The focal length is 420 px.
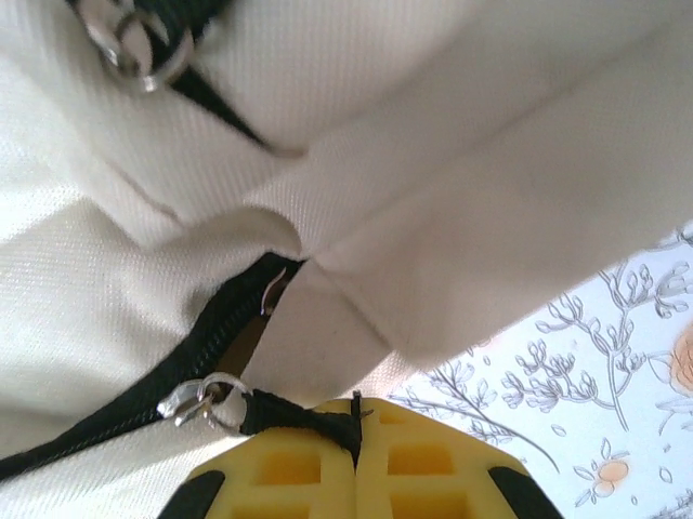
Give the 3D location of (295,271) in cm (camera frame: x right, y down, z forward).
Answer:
(-1.7, 0.4, 13.2)

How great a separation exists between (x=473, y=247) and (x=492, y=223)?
10 millimetres

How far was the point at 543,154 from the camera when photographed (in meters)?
0.132

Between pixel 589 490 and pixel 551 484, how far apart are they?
0.018 m

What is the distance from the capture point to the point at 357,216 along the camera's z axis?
134 mm

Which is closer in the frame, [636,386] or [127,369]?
[127,369]

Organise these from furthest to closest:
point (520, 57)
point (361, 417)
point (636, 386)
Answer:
point (636, 386) → point (520, 57) → point (361, 417)

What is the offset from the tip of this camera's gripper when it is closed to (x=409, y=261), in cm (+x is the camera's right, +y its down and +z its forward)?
(1.8, -3.5, 4.0)

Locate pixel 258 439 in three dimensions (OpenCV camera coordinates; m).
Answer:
(-0.016, 0.031, 0.072)

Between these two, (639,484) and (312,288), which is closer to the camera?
(312,288)

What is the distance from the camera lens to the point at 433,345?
0.133m

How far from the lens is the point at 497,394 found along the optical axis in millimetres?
165

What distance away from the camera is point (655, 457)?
0.179m

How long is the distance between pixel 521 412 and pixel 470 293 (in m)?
0.069

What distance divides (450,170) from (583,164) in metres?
0.040

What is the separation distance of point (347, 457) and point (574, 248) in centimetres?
10.1

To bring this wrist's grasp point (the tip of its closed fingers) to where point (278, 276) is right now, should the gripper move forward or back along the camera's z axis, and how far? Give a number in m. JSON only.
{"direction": "forward", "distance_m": 0.037}

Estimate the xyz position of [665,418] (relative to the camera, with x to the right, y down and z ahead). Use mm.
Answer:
(131, 66, 173)

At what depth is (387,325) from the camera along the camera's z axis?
0.132 meters

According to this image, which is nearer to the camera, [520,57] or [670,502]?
[520,57]

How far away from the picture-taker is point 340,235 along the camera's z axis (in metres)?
0.135

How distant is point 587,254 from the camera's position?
132mm

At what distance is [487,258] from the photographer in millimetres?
133

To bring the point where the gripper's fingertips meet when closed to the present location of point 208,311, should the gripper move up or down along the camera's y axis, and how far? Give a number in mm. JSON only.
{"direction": "up", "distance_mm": 20}

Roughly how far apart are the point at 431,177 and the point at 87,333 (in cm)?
11.5

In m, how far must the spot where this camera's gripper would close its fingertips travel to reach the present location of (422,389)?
0.076

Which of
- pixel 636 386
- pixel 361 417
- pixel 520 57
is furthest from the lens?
pixel 636 386
